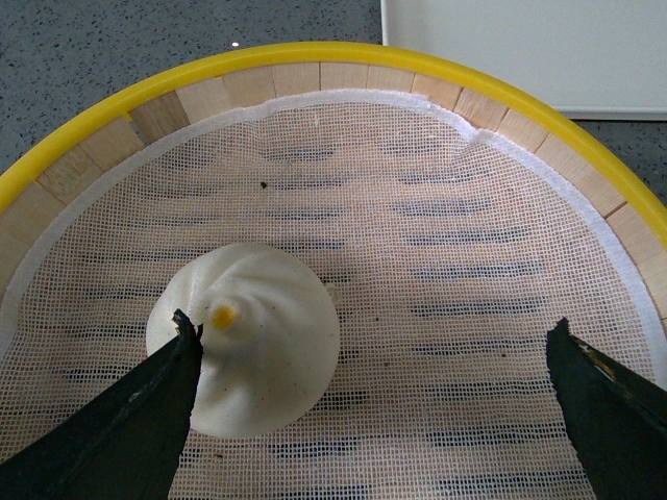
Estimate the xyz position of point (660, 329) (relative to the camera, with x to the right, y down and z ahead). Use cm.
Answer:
(9.9, 2.2, 12.5)

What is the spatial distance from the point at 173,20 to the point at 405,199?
18.3 cm

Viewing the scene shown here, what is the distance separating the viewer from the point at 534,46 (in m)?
0.24

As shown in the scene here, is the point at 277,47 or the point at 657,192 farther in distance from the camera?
the point at 657,192

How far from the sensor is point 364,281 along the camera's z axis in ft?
0.49

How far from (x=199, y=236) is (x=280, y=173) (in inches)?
1.57

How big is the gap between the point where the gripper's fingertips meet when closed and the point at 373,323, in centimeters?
4.3

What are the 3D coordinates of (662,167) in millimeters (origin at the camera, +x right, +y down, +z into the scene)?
(160, -43, 201)

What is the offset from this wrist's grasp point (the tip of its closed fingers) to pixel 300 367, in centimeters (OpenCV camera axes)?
(-1.8, 0.8, 0.9)

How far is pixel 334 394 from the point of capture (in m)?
0.14

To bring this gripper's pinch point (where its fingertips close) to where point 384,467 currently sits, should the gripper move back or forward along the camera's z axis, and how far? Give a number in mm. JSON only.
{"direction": "forward", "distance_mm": 24}

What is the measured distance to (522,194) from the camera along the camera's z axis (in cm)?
15.3

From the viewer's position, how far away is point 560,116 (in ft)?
0.45

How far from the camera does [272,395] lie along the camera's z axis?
0.11 metres

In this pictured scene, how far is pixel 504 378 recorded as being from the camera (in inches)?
5.41

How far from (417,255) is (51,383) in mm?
129

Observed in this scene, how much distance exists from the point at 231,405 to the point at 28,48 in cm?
24.7

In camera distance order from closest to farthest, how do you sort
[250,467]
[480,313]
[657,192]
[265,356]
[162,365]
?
1. [162,365]
2. [265,356]
3. [250,467]
4. [480,313]
5. [657,192]

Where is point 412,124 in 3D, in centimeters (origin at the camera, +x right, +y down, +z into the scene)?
(3.1, -5.2, 16.2)

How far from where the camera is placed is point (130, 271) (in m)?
0.15

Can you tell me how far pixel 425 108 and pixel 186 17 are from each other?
0.17 metres

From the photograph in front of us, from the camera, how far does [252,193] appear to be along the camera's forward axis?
16.2 centimetres

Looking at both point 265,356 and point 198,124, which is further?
point 198,124

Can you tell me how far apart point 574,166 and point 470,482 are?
0.350ft

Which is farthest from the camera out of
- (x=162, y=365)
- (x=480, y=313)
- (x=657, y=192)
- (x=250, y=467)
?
(x=657, y=192)

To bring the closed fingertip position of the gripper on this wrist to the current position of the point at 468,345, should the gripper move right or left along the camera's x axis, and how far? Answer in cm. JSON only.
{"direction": "right", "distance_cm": 3.7}

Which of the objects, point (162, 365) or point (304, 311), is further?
point (304, 311)
